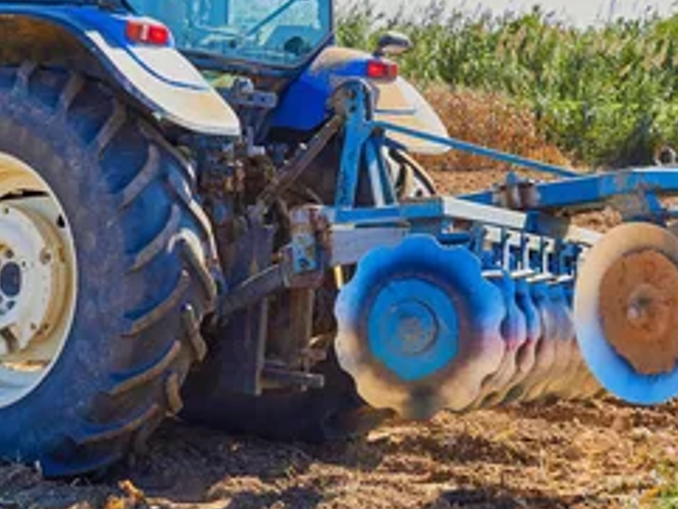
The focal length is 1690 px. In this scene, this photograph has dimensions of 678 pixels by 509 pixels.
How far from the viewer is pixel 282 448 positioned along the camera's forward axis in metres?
5.97

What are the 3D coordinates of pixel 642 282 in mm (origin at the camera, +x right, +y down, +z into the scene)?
(743, 68, 4140)

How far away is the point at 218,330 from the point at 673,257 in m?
1.86

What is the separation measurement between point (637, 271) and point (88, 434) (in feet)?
5.95

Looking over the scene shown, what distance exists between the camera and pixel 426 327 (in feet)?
14.7

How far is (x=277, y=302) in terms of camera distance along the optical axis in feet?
18.0

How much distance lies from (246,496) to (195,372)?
0.60 m

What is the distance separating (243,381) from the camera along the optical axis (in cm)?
538

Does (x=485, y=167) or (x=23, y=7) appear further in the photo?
(x=485, y=167)

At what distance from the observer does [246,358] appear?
5372mm

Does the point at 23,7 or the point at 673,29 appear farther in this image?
the point at 673,29

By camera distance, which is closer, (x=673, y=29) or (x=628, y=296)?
(x=628, y=296)

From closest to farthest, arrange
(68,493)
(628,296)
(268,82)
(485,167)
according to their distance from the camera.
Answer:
(628,296) < (68,493) < (268,82) < (485,167)

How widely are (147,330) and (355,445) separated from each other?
1.32 meters

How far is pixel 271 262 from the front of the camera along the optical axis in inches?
215

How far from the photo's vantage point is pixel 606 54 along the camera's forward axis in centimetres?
1805

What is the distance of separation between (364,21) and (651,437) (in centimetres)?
1407

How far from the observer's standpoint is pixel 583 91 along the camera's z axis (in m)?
17.4

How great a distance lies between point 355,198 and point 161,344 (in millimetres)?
1035

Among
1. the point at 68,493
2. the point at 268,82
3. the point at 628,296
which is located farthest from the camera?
the point at 268,82

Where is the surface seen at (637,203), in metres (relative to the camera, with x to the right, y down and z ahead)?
(0.77, -0.13, 4.34)

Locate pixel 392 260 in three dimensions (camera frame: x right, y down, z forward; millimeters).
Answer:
(145, 15, 4578)

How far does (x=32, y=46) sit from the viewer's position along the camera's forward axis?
18.5 feet
